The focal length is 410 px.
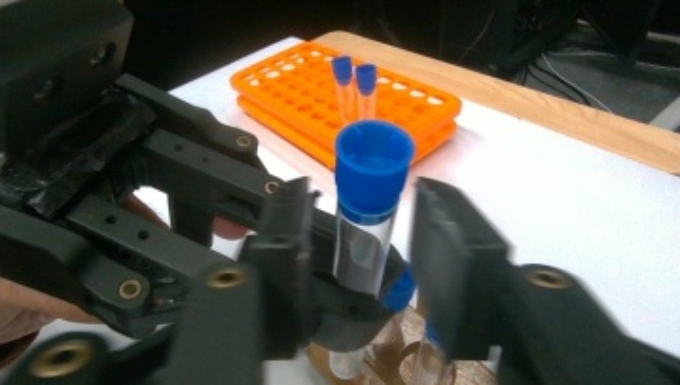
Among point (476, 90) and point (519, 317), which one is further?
point (476, 90)

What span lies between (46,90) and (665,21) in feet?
7.724

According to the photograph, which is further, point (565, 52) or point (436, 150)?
point (565, 52)

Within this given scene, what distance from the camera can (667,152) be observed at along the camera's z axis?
0.408m

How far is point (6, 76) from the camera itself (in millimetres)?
76

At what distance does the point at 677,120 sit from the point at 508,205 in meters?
1.412

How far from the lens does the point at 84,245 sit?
8.1 cm

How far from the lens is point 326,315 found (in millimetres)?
90

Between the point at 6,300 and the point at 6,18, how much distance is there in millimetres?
76

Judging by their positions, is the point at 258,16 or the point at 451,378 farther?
the point at 258,16

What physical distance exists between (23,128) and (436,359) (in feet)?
0.476

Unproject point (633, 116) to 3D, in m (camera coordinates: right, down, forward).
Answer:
(1.022, -0.264, 1.472)

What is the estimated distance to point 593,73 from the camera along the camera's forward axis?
5.614 feet

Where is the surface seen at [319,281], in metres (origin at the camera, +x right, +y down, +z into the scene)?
(-0.005, 0.020, 0.092)

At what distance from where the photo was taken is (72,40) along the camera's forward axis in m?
0.085

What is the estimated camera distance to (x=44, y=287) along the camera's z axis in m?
0.088

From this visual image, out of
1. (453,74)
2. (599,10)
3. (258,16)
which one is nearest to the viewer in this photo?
(453,74)

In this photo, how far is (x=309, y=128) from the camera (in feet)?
1.258

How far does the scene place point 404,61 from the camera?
1.990 feet

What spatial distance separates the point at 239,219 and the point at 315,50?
429 mm

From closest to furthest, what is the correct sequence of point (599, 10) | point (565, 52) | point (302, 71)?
point (302, 71)
point (599, 10)
point (565, 52)

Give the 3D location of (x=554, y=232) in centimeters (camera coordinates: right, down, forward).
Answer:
(16.4, 3.1, 32.3)
